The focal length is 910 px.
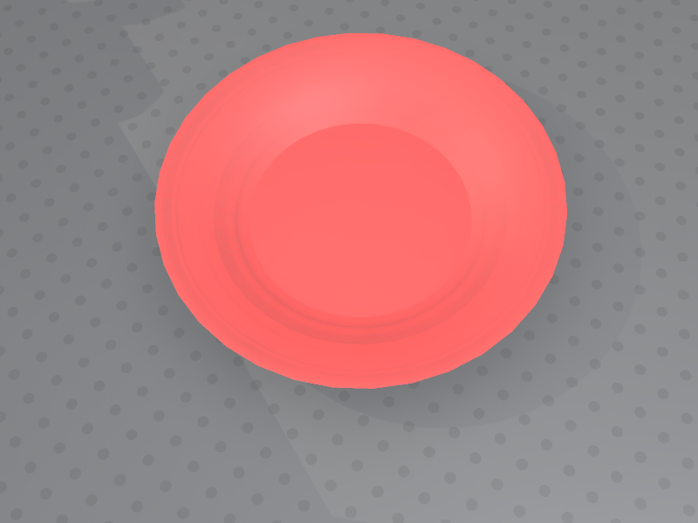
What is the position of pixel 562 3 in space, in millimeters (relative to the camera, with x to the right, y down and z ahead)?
(111, -135, 472)

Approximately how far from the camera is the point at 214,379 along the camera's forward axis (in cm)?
38.3

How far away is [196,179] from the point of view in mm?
408

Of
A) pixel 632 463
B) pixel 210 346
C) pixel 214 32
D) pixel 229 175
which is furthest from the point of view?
pixel 214 32

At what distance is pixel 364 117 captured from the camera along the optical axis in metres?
0.436

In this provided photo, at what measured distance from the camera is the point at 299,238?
1.338ft

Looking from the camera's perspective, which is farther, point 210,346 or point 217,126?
point 217,126

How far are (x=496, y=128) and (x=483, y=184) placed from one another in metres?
0.027

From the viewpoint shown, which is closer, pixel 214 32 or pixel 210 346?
pixel 210 346

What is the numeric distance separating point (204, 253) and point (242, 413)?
0.234 feet

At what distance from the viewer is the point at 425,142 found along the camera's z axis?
0.430 meters

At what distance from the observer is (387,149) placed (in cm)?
42.9

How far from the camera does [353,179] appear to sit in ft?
1.382

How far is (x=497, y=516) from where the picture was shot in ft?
1.166

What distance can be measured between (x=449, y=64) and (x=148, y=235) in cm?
16.2

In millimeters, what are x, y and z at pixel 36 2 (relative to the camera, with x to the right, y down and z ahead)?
(-165, -137, 479)

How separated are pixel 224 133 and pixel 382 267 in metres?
0.097
